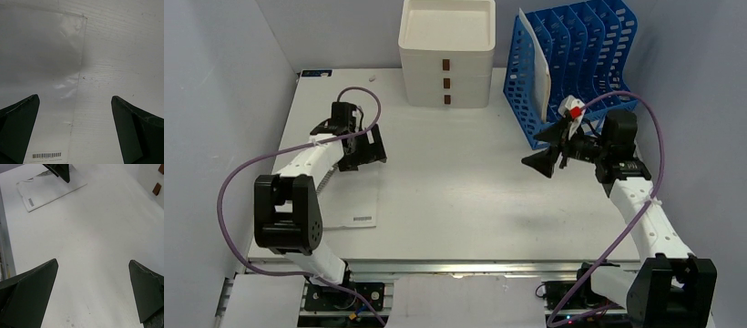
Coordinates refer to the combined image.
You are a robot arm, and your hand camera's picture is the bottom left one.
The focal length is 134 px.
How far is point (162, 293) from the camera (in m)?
0.074
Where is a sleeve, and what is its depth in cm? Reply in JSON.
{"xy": [47, 189], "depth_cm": 55.0}
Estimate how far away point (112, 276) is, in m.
0.362
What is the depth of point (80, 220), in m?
0.464
